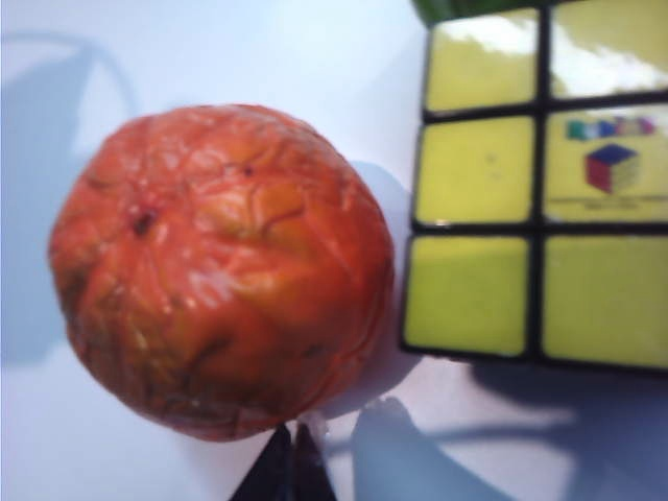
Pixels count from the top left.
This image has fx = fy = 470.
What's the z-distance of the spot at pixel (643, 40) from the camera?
roughly 68 millimetres
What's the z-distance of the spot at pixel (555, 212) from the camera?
roughly 68 millimetres
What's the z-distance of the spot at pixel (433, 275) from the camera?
roughly 72 millimetres
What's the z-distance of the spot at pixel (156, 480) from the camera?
roughly 150 millimetres
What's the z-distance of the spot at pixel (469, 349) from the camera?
roughly 68 millimetres
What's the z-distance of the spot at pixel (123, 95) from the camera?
roughly 199 millimetres
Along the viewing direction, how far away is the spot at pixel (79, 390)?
roughly 170 millimetres
